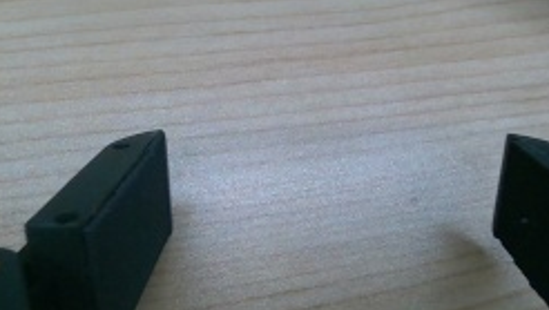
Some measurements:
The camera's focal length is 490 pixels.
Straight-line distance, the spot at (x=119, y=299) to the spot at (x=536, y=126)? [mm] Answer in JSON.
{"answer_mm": 109}
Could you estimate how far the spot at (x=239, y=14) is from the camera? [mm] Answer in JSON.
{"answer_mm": 137}
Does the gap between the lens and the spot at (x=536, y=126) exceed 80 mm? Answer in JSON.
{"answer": true}
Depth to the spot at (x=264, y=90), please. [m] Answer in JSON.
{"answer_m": 0.126}
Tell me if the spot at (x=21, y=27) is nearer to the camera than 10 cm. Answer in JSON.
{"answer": false}
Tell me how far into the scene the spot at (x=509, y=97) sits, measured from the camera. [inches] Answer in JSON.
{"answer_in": 5.1}
